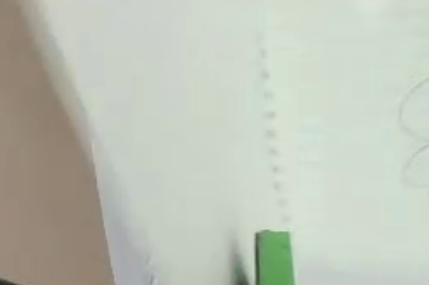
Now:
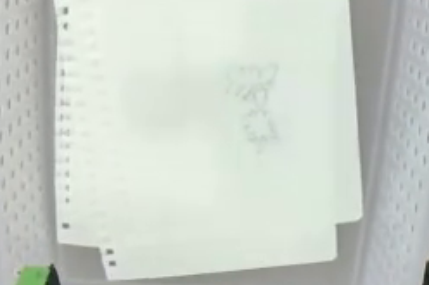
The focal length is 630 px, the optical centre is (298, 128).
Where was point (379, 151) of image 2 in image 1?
out of view
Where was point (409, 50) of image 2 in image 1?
out of view
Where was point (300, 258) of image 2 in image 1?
out of view
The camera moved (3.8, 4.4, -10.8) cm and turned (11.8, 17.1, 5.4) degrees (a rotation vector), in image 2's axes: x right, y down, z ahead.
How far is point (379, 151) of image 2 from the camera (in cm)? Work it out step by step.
Same point in image 1: out of view, so can't triangulate
Depth by eye: about 35.0 cm
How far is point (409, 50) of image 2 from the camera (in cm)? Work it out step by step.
Same point in image 1: out of view, so can't triangulate
Depth by eye: about 31.7 cm
